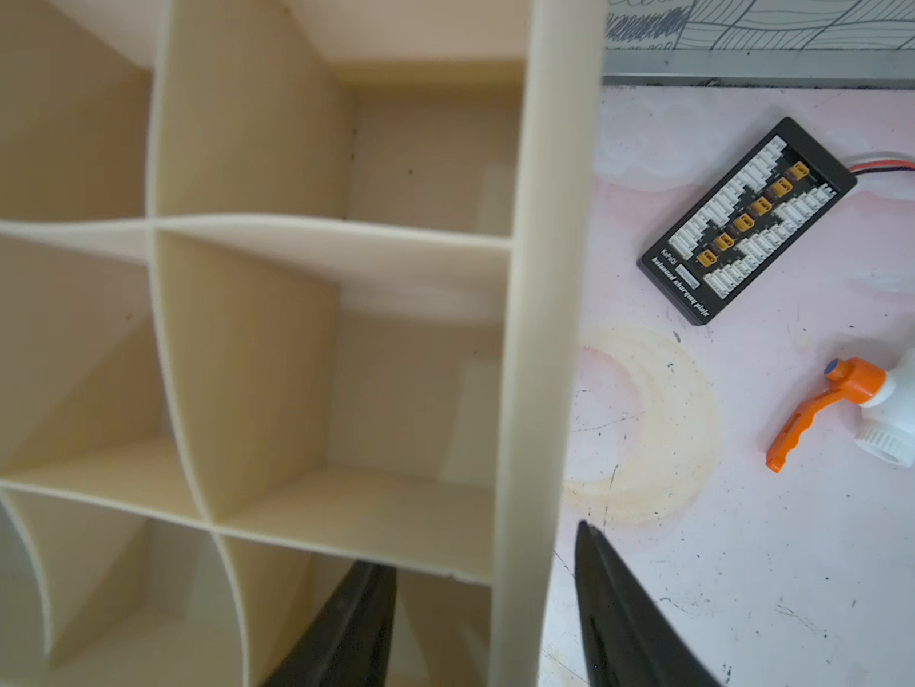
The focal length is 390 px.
1. By how much should the gripper move forward to bring its tips level with the white valve at (900, 410)? Use m.
0.146 m.
2. how much further forward from the fingertips to the black charging board at (746, 218)
Use m.
0.231 m.
3. How far laterally do the gripper fingers have to travel to be aligned with the white valve at (900, 410)? Use m.
Right 0.274 m.
4. What two moves in the plane at right angles to the fingers would put the TCP in line with the black charging board at (746, 218)? Use m.
Right 0.194 m, up 0.034 m.
